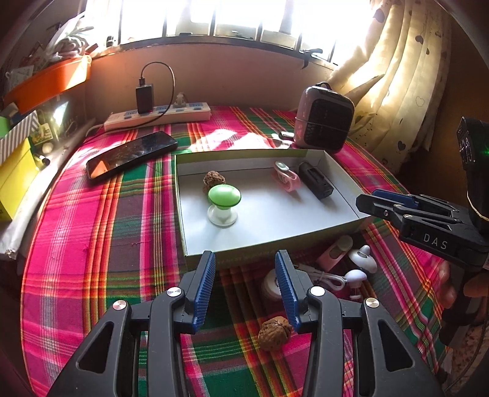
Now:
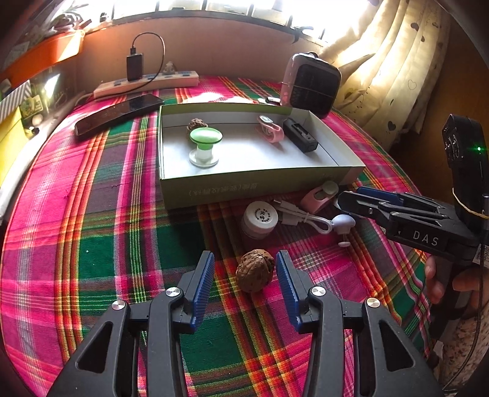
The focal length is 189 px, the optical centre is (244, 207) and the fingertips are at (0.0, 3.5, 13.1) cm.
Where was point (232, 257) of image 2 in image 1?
[253, 319]
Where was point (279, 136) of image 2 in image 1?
[295, 185]
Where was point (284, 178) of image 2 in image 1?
[301, 241]
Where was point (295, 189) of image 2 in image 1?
[311, 245]
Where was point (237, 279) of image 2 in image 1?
[259, 342]
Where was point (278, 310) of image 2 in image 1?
[293, 362]
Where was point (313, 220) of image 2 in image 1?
[327, 278]
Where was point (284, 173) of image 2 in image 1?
[302, 237]
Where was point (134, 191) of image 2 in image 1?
[155, 252]
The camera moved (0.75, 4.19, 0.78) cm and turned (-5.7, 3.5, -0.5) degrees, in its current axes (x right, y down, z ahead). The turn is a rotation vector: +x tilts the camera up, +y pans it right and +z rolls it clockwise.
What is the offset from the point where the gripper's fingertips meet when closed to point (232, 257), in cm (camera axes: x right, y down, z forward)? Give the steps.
Match in image 1: (253, 319)
Lens distortion: too large to triangulate
Estimated depth ≈ 14.1 cm
Right of the camera = (x − centre x) × depth ÷ focal length = (232 − 244) × 14.1 ÷ 189 = -0.9 cm
Down from the camera = (y − centre y) × depth ÷ focal length = (257 − 207) × 14.1 ÷ 189 = 3.7 cm
Offset = (right, down, depth) − fingertips = (-0.9, 3.7, 14.1) − (0.0, 3.5, 13.1) = (-0.9, 0.2, 1.0) cm
Between the fingers? maybe
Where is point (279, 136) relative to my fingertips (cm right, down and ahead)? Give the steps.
Match in image 1: (295, 185)
Lens distortion: too large to triangulate
Estimated depth ≈ 24.0 cm
Right of the camera ≈ 4.7 cm
Down from the camera ≈ -9.6 cm
Offset = (right, down, depth) − fingertips = (4.7, -9.6, 24.0) − (0.0, 3.5, 13.1) = (4.7, -13.1, 10.9) cm
Between the fingers? no
